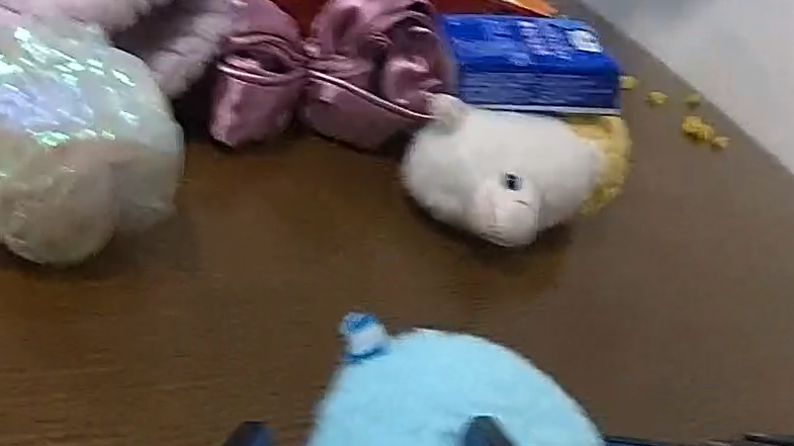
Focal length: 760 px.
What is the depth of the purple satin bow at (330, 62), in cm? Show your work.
True size ~ 5.8 cm
Opposite edges: (330, 0), (330, 137)
Size in the image = 137 - 0 = 137 px
Distance = focal length * true size / size in the image = 760 * 5.8 / 137 = 32.2 cm
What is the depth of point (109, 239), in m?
0.204
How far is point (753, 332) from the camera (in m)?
0.356
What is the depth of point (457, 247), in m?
0.298
